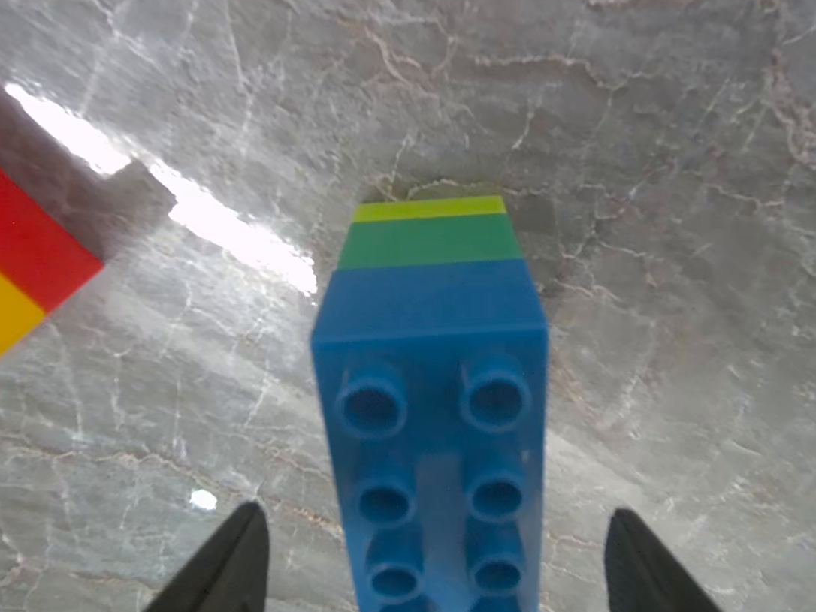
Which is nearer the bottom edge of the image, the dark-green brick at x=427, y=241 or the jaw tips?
the jaw tips
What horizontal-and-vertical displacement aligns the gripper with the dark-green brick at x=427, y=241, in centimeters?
0.1 to the left; 4.9 up
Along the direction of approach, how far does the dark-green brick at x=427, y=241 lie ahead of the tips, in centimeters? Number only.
1.9
